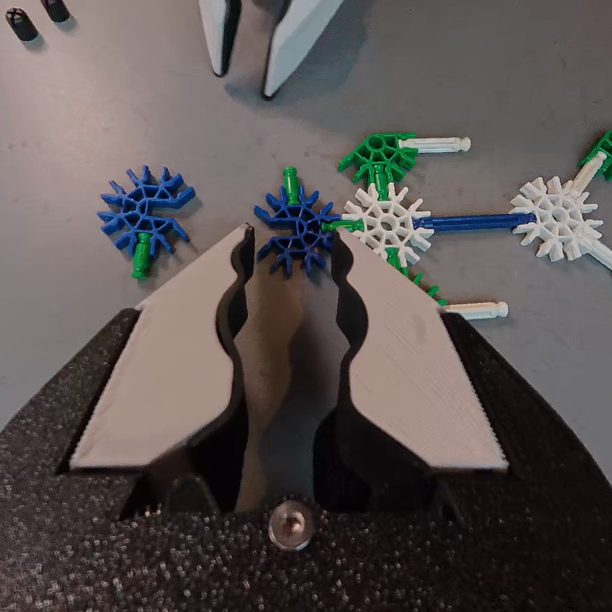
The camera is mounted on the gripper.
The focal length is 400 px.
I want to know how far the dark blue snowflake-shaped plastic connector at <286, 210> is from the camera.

approximately 15.7 cm

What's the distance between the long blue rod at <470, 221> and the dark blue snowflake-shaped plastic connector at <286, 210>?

approximately 7.7 cm

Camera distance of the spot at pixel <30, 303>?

approximately 14.5 cm

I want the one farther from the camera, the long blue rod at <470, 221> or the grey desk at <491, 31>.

the grey desk

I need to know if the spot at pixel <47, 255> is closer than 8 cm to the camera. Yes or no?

no

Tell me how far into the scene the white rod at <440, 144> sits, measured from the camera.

approximately 17.1 cm

